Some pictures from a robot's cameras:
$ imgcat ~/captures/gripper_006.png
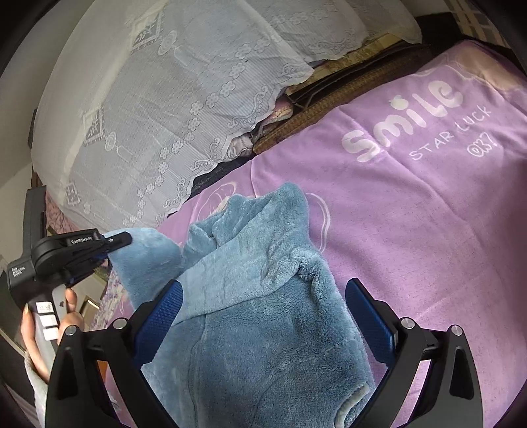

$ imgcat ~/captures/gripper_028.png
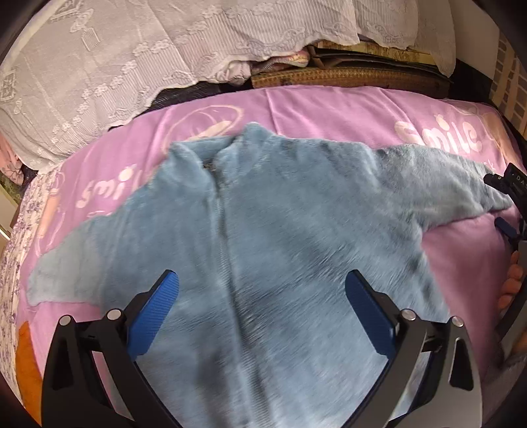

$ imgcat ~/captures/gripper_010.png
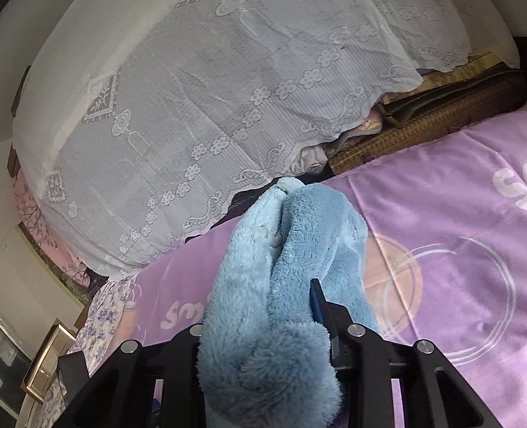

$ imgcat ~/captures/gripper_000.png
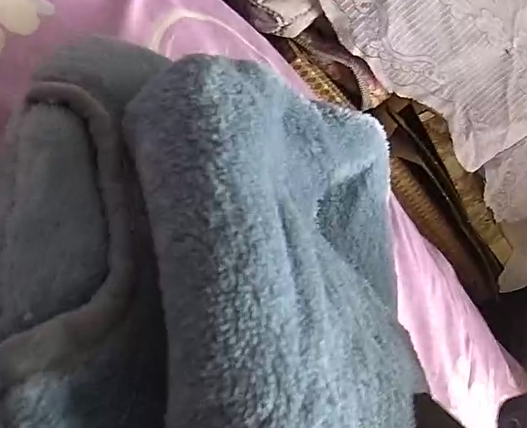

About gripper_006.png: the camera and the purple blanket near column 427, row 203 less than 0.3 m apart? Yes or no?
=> yes
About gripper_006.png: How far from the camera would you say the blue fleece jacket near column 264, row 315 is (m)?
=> 0.181 m
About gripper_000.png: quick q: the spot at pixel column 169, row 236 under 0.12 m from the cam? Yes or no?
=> yes
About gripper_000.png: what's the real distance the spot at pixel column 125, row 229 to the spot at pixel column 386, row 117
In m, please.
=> 0.609 m
